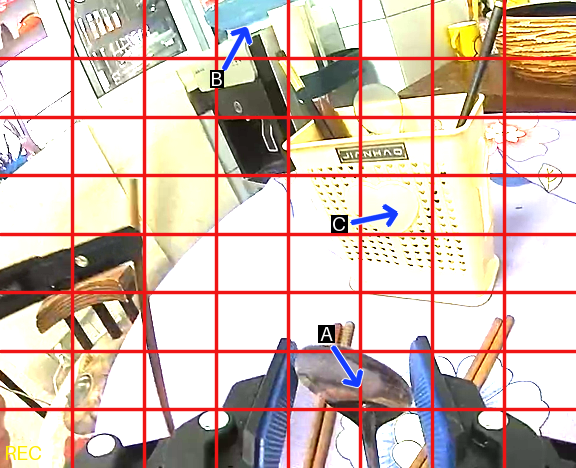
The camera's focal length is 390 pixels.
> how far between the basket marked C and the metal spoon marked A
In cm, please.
17.7
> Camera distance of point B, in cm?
88.3
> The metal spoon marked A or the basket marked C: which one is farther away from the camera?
basket
